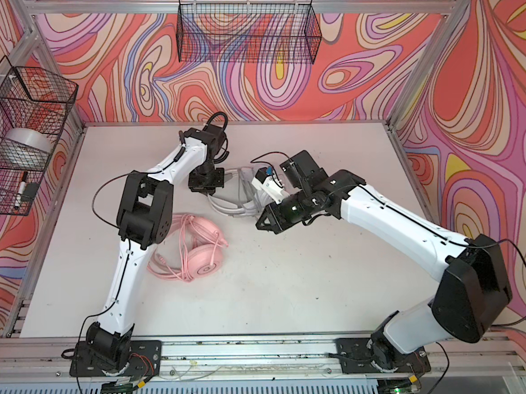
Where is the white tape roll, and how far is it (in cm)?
(20, 147), 71.0 cm
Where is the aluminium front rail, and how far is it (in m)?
(480, 356), 0.767 m
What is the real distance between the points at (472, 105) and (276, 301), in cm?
73.8
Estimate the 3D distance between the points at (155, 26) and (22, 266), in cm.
79.6
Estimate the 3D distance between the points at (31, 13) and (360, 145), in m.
1.130
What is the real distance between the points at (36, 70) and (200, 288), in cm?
70.2
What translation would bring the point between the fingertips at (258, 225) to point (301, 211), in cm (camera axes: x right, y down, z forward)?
7.8, -5.2, -11.1
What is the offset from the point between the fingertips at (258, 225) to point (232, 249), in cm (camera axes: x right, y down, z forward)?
-6.0, 9.3, 11.8
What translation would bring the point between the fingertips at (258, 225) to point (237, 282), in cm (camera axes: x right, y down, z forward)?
-4.9, 16.0, 5.3
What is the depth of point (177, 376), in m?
0.725
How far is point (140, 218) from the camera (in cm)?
62.4
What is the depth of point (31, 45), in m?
0.919
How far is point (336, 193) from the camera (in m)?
0.577
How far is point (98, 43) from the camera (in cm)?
103.4
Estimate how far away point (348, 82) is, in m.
1.167
